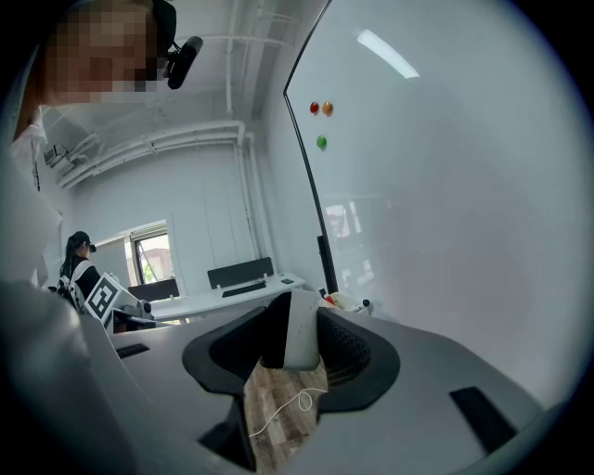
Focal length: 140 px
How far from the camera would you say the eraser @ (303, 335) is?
The depth is 8.4cm.

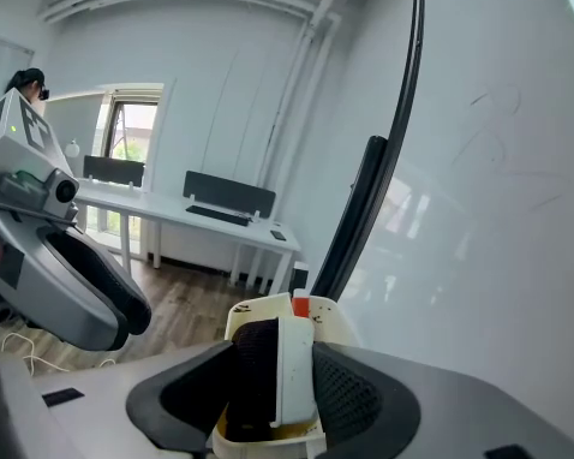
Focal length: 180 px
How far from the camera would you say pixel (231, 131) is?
The depth is 150.7cm.

